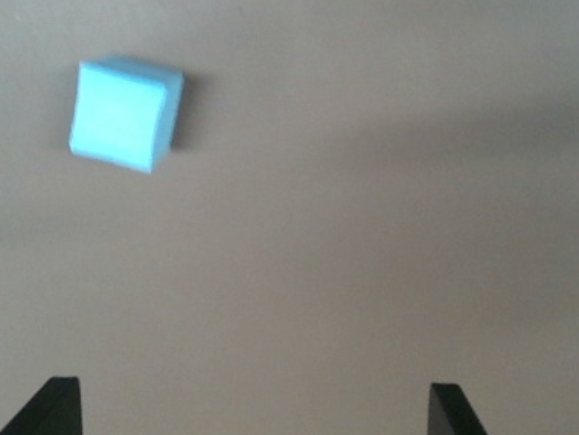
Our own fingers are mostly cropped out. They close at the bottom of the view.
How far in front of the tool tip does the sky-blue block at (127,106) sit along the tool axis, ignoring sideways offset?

About 9.6 inches

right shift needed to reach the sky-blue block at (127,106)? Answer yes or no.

No

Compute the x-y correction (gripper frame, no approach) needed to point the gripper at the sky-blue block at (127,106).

Left by 4.0 inches, then up by 3.9 inches

